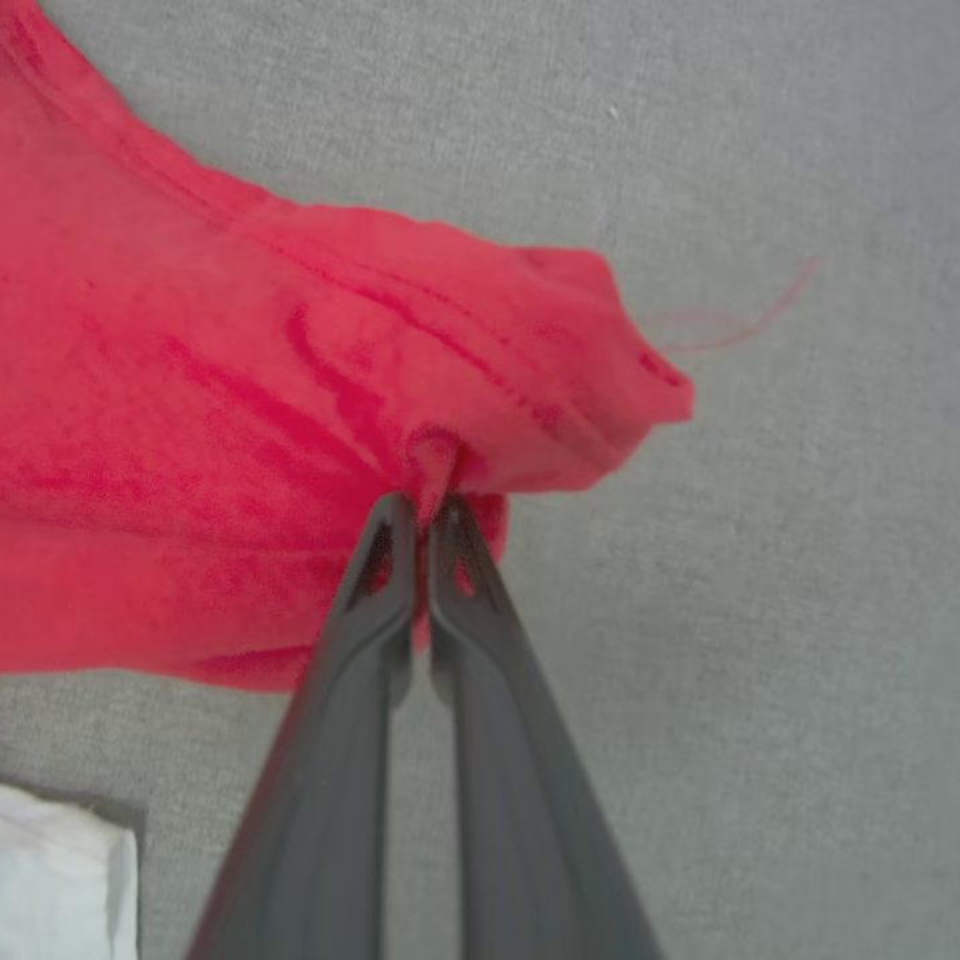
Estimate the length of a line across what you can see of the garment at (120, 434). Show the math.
Physical size ≈ 14.7 cm
Edge pixels: (114, 665), (130, 114)
Apparent size = √((130 − 114)² + (665 − 114)²) = 551 px
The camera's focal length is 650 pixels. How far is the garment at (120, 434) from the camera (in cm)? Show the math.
Depth = focal length × physical size / apparent size = 650 × 14.7 / 551 = 17.3 cm
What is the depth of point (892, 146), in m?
0.22
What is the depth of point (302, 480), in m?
0.17
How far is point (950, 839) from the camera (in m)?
0.21
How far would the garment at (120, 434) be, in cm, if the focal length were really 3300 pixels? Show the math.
Depth = focal length × physical size / apparent size = 3300 × 14.7 / 551 = 88.0 cm
